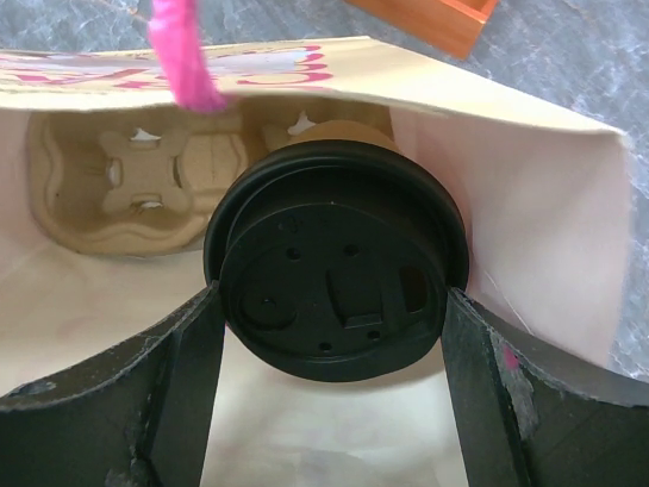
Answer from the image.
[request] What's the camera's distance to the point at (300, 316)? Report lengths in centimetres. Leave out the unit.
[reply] 14.7
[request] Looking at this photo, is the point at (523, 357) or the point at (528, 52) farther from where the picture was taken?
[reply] point at (528, 52)
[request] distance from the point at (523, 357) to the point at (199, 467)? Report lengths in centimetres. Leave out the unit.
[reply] 8.6
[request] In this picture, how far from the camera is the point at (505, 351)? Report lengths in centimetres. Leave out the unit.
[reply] 9.4
